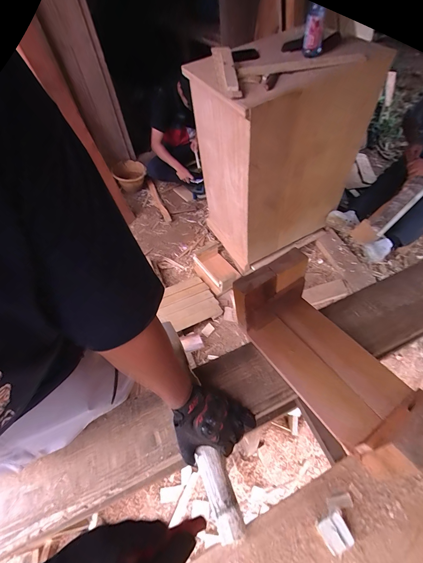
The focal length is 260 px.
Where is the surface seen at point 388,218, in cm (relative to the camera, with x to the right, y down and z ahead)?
(85.0, -30.4, 125.8)

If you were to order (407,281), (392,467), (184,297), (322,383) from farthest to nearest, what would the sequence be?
(184,297), (407,281), (322,383), (392,467)

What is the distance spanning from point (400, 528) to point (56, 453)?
637 millimetres

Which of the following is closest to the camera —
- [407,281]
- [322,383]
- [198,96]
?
[322,383]

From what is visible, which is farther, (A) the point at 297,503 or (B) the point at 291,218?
(B) the point at 291,218

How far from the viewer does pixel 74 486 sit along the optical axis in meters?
0.507

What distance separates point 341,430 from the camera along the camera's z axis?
50.2 centimetres

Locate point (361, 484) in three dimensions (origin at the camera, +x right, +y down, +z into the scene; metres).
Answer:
(0.265, 0.360, 0.464)

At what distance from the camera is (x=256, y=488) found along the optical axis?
1.054 m

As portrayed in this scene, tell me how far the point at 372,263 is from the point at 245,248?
0.721 meters

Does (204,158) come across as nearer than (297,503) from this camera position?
No

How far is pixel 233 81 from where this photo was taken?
0.895 m

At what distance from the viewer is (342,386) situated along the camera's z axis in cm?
55.3

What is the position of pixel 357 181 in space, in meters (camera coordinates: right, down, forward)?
(0.984, -0.673, 1.765)

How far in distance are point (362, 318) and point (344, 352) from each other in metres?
0.105

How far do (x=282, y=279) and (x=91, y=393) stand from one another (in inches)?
17.63

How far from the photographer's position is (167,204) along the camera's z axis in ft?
6.541

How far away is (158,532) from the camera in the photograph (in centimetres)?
30.6

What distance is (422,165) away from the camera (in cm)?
129.6

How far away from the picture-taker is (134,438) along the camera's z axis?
0.547 meters

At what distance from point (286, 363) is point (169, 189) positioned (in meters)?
1.827

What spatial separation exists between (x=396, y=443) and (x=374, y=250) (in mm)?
1247

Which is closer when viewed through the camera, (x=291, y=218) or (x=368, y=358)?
(x=368, y=358)
